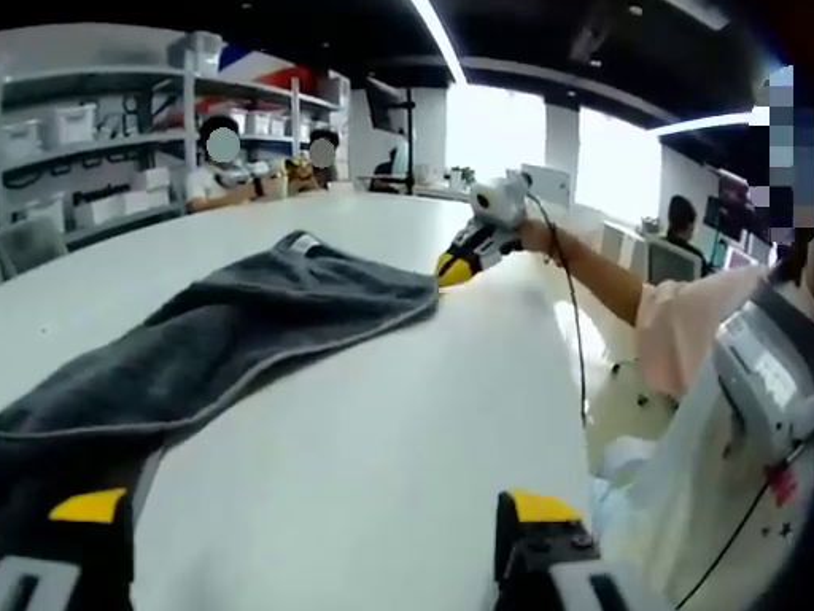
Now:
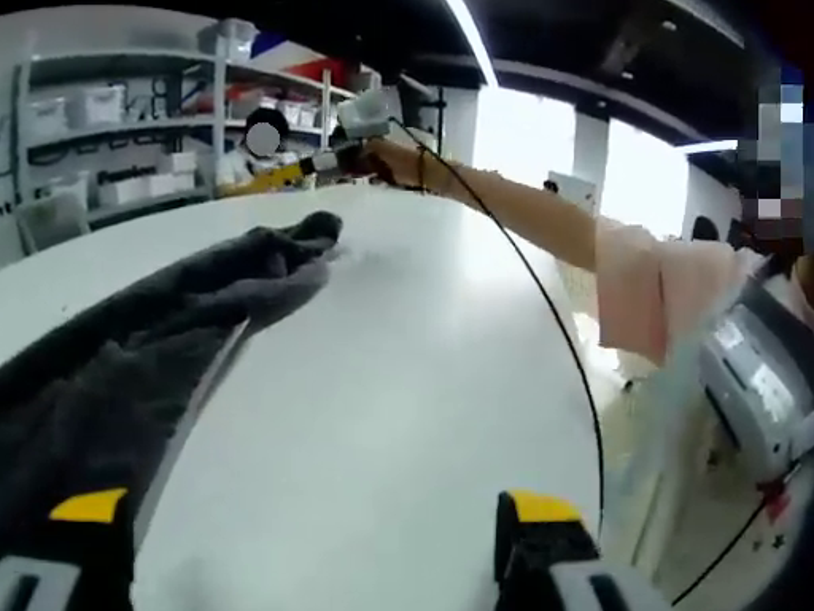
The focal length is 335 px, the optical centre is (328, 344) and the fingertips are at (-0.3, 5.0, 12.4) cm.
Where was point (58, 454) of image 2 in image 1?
[55, 467]
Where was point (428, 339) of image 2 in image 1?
[424, 346]
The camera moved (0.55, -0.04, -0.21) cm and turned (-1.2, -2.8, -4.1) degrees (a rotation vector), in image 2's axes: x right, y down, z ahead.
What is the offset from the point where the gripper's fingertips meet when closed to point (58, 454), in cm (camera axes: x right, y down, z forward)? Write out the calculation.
Match in image 1: (55, 467)
Lens distortion: too large to triangulate
Depth ≈ 15.8 cm
Right of the camera ≈ -17.9 cm
Down from the camera ≈ 7.2 cm
From the fingertips = (right, down, depth) - fingertips = (-17.9, 7.2, 15.8) - (-0.3, 5.0, 12.4) = (-17.6, 2.2, 3.4) cm
If I closed now, would that point be between the fingertips? no
